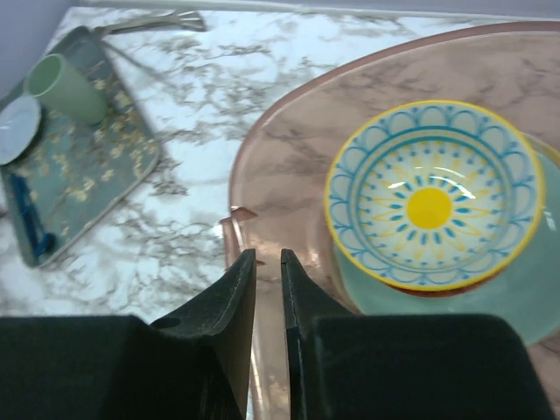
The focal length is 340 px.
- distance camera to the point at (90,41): 70.6 cm
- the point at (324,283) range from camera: 39.6 cm
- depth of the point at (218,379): 6.7 cm
